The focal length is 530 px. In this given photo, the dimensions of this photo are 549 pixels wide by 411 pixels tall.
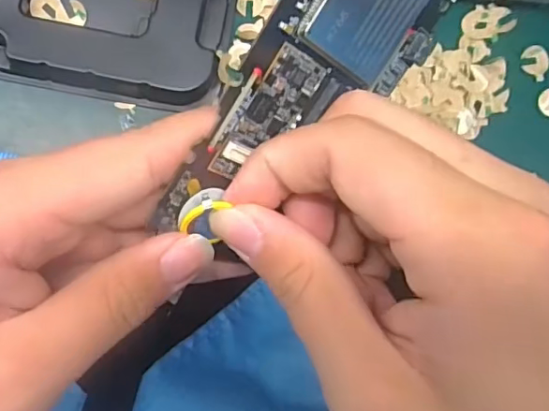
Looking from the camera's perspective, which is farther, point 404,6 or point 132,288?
point 404,6

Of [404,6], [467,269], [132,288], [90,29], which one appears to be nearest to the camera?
[467,269]

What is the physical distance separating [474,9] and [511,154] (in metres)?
0.09

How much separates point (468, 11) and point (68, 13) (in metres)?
0.24

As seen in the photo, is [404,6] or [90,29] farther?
[90,29]

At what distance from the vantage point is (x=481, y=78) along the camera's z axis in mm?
338

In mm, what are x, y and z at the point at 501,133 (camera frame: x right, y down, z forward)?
(128, -45, 344)

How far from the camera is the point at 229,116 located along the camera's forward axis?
0.16 meters

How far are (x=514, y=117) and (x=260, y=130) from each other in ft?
0.76

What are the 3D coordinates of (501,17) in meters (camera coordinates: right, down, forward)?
(0.131, -0.115, 0.346)

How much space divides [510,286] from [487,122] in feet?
0.78

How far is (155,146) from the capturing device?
0.15 metres

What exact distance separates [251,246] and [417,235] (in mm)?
52

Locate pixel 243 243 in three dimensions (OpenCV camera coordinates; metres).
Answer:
(-0.011, 0.011, 0.165)

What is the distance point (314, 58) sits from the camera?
0.548ft

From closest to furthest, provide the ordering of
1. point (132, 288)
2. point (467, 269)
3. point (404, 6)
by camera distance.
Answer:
point (467, 269), point (132, 288), point (404, 6)

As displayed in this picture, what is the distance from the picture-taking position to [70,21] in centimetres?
27.9

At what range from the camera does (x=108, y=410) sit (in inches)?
13.99

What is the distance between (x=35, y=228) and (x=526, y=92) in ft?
1.02

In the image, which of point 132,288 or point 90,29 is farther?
point 90,29

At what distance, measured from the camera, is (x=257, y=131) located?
0.17 metres

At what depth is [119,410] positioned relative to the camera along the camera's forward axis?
359 mm

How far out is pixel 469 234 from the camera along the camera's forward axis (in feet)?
0.41
